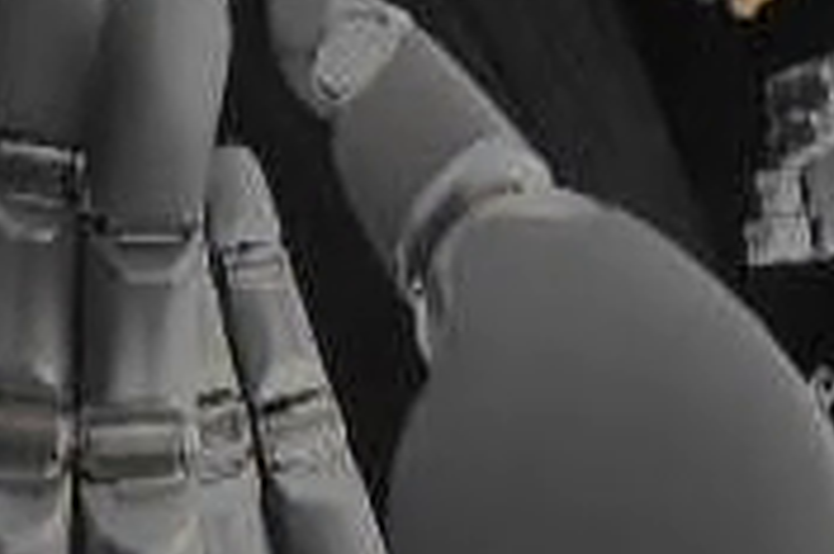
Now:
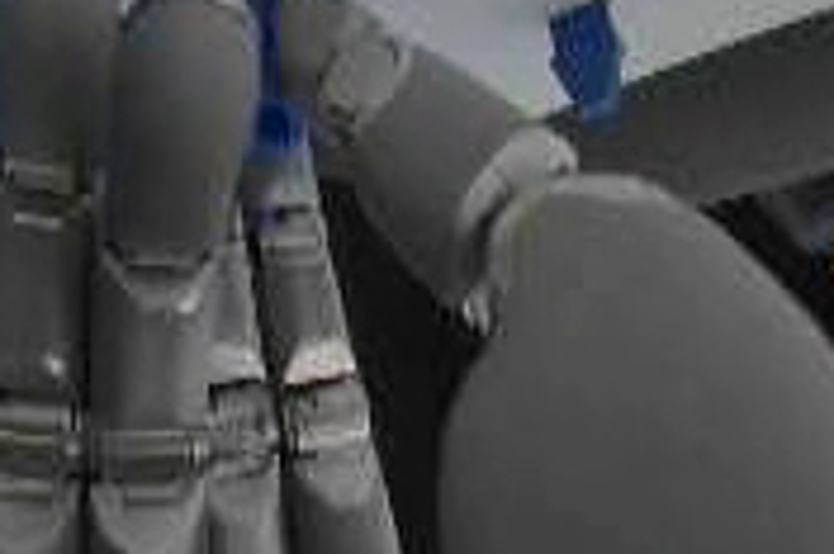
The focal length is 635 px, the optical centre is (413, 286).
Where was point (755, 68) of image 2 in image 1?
out of view
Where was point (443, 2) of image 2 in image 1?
out of view
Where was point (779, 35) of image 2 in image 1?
out of view
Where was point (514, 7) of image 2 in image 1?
out of view
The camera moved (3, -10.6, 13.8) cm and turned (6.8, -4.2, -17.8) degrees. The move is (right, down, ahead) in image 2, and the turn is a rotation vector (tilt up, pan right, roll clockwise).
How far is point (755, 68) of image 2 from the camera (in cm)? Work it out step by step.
Same point in image 1: out of view, so can't triangulate
Estimated depth ≈ 25.2 cm
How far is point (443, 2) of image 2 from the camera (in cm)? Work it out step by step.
Same point in image 1: out of view, so can't triangulate
Estimated depth ≈ 16.4 cm
